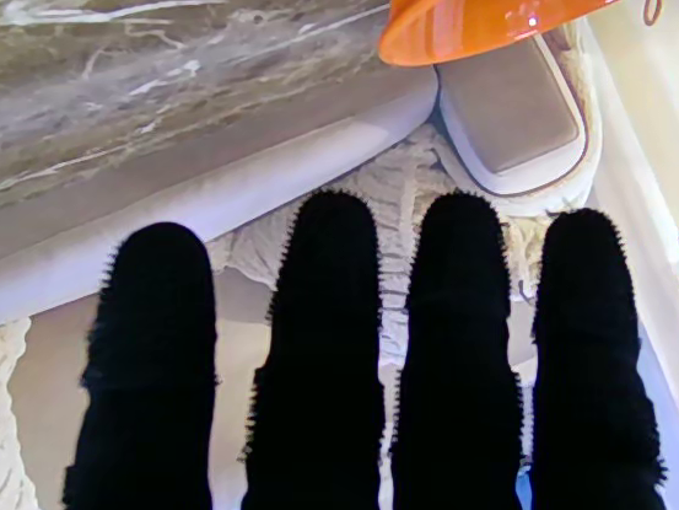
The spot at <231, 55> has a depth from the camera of 14.4 in.
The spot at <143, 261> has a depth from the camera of 4.1 in.
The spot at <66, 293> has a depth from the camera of 21.6 in.
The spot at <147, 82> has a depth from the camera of 14.4 in.
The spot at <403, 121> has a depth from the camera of 21.4 in.
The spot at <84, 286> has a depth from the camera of 21.7 in.
